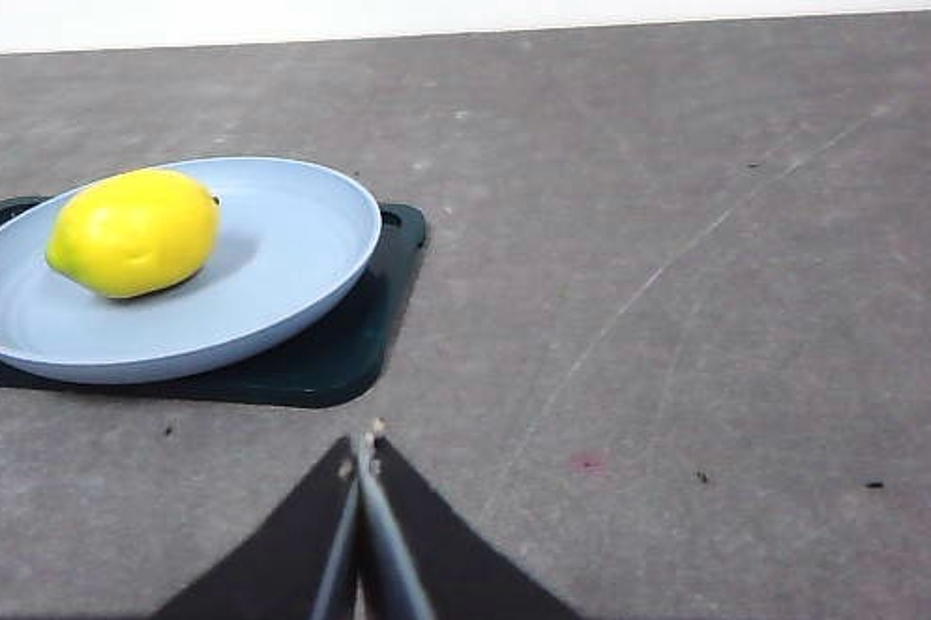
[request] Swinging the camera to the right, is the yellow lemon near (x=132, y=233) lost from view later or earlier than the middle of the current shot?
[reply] Earlier
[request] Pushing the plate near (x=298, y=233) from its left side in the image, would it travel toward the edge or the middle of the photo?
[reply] The middle
